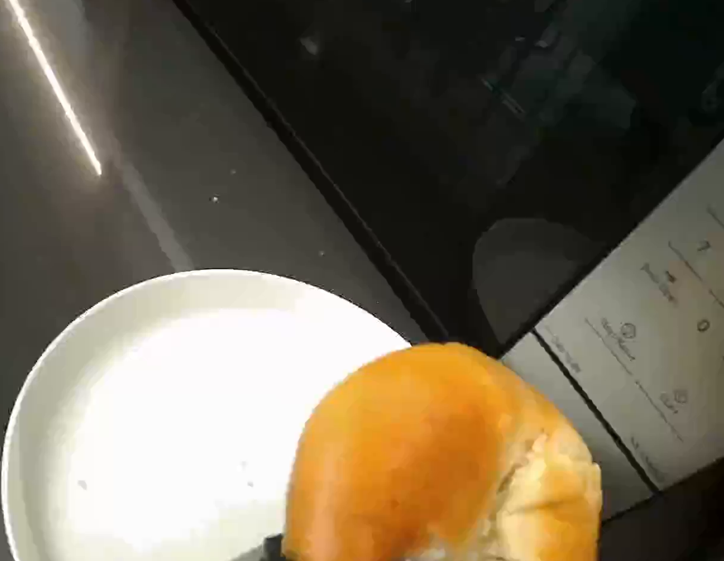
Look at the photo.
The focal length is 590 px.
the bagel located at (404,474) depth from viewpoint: 0.10 m
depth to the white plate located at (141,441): 0.20 m
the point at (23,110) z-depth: 0.30 m
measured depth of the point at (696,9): 0.19 m
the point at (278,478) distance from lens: 0.21 m
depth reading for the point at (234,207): 0.31 m
